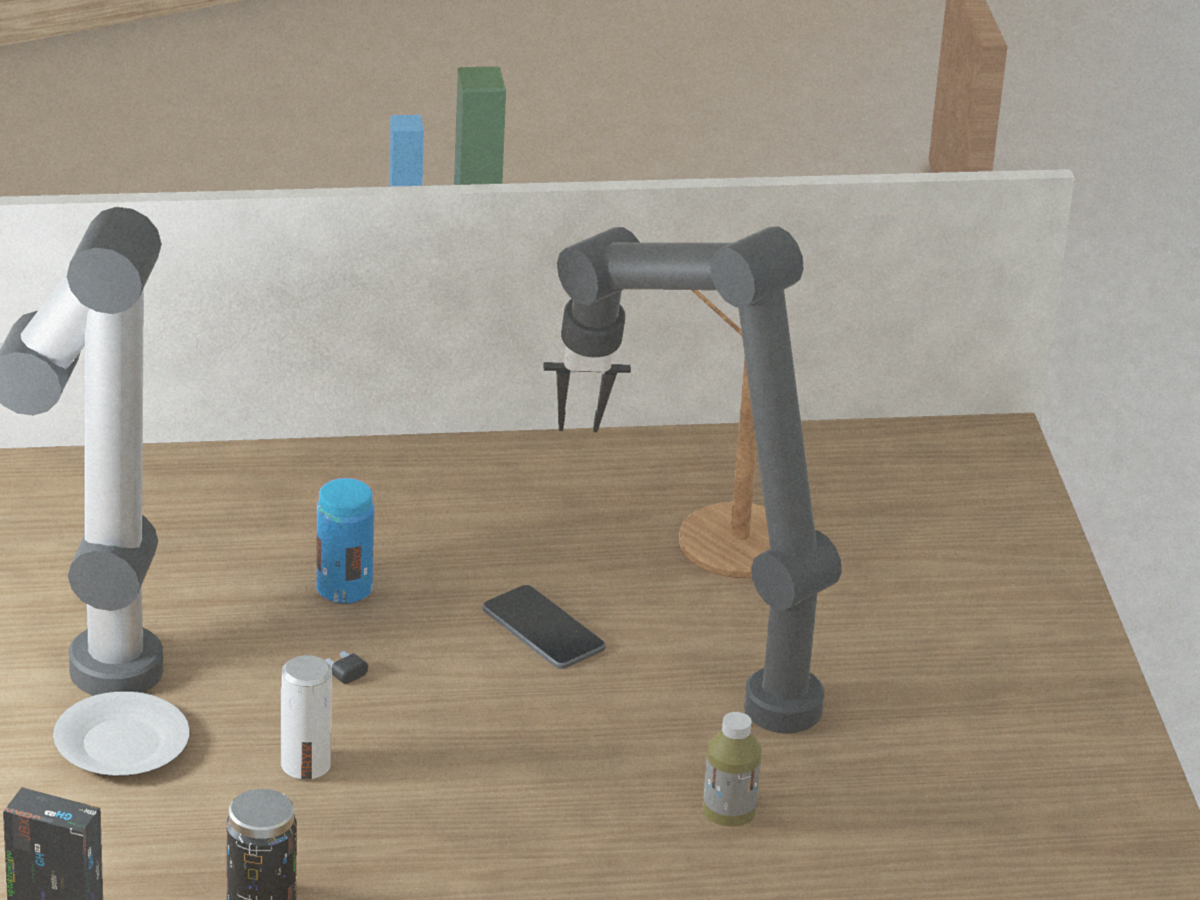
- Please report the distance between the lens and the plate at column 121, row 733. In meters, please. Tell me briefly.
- I'd estimate 4.19 meters.
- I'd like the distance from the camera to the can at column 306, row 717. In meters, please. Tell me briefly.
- About 4.09 meters from the camera.
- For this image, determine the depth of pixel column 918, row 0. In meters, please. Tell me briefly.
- The camera is 7.47 meters from pixel column 918, row 0.
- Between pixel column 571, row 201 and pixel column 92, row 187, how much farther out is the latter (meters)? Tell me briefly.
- 2.16 meters, approximately.
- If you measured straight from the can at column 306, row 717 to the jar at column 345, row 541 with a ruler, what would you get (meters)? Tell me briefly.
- approx 0.32 meters
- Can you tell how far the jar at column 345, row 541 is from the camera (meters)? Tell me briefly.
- Estimated at 4.36 meters.
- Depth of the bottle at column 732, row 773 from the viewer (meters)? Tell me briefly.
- The camera is 4.07 meters from the bottle at column 732, row 773.
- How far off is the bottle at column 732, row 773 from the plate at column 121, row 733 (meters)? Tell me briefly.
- Straight line: 0.67 meters.
